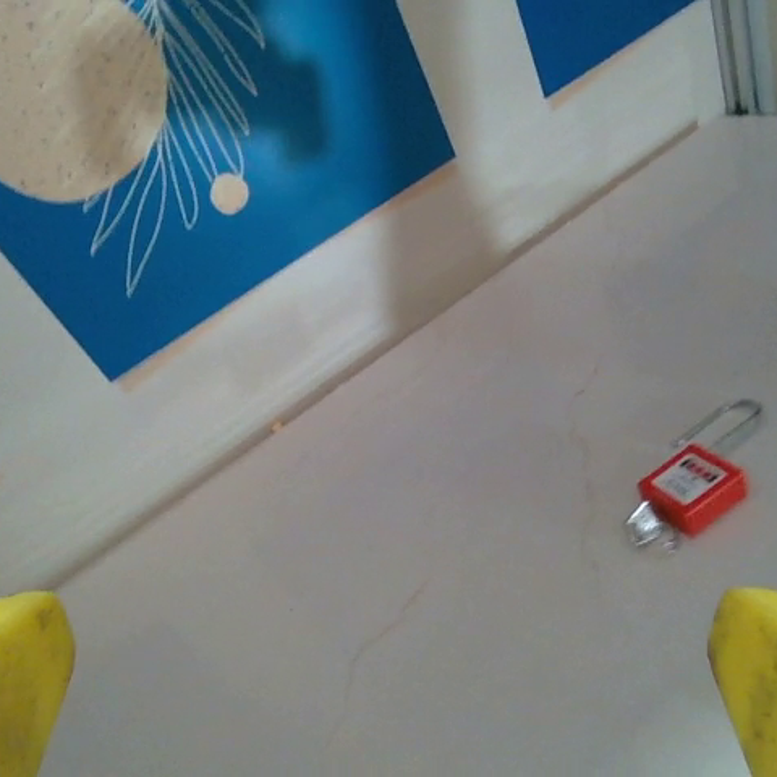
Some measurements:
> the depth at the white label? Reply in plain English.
The white label sits about 36.7cm away.
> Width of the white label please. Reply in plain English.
About 3.0cm, judging by the image.
